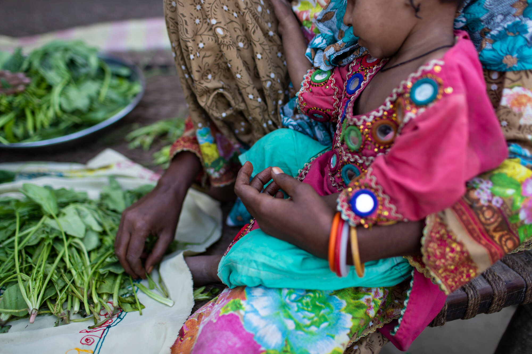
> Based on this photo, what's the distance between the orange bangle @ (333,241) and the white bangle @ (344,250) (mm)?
15 millimeters
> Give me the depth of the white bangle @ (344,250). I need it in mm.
429 millimeters
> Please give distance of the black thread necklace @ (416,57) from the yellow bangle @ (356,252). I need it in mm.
220 millimeters
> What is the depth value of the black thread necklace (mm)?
457 millimeters
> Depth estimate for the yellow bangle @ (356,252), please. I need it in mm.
428 millimeters
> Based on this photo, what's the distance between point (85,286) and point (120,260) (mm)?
62 millimeters
